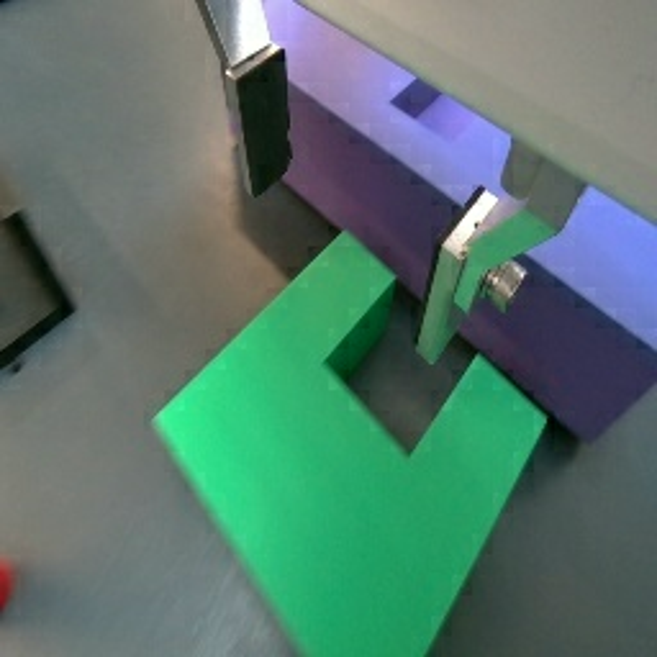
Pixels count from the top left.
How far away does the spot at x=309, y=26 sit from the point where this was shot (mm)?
approximately 215mm
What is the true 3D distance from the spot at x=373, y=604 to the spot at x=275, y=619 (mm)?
approximately 42mm
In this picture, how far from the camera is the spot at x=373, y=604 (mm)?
approximately 115mm
